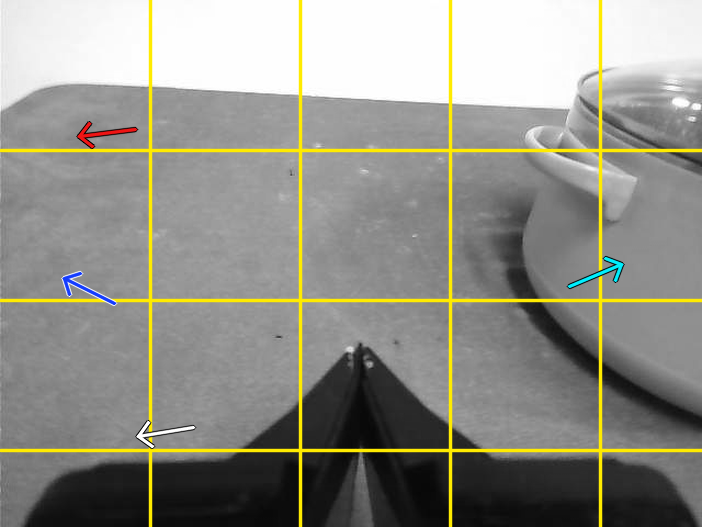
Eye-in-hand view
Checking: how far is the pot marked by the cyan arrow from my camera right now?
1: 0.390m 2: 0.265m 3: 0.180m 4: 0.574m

2

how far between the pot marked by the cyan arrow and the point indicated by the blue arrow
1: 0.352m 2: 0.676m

1

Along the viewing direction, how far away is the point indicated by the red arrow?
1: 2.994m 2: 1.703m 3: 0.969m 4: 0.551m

4

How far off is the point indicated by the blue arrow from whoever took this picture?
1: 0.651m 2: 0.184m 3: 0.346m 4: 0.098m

3

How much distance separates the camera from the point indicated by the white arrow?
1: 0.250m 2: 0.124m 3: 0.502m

1

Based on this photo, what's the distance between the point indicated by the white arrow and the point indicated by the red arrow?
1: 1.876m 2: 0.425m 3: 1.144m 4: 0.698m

2

